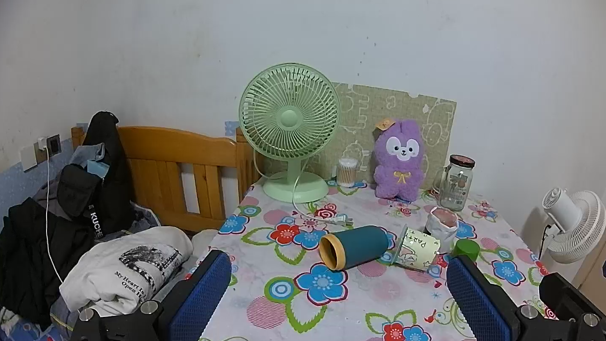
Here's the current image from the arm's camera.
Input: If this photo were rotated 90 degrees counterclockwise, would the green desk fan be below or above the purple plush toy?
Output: Below
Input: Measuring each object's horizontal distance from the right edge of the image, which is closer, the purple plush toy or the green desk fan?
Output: The purple plush toy
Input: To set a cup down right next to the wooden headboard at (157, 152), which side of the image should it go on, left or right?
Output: Left
